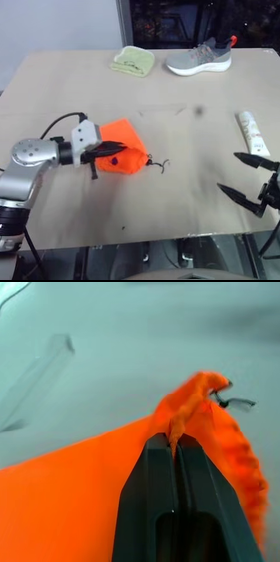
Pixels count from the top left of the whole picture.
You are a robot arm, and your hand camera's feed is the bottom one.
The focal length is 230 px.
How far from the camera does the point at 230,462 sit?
4.67 inches

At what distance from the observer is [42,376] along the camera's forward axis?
0.272 metres

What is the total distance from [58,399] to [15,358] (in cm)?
11.9

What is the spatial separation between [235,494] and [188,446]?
0.069 ft

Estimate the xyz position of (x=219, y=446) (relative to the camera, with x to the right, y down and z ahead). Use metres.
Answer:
(0.041, 0.012, 0.116)

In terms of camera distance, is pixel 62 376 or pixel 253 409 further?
pixel 62 376

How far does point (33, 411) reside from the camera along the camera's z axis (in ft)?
0.781

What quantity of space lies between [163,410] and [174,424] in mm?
30

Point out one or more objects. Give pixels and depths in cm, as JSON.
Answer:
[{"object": "orange fabric", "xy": [185, 407], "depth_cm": 9.7}]

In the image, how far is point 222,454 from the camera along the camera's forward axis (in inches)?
4.57

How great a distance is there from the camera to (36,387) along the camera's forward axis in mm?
261

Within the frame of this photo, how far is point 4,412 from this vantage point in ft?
0.806

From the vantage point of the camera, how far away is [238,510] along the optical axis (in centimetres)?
5.9

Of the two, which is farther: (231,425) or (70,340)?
(70,340)

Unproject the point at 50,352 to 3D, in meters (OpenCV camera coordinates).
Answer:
(-0.114, -0.089, 0.299)

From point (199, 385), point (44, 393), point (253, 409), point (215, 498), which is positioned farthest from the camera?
point (44, 393)

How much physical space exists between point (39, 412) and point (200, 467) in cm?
20.8

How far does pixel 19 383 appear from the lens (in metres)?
0.273
